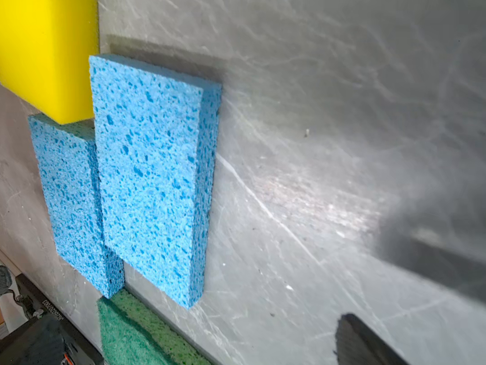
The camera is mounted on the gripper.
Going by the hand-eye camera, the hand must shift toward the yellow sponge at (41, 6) up.
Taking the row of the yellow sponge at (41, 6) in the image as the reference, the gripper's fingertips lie below it.
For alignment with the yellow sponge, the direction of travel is left.
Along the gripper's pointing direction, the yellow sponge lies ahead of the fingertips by 106 millimetres.
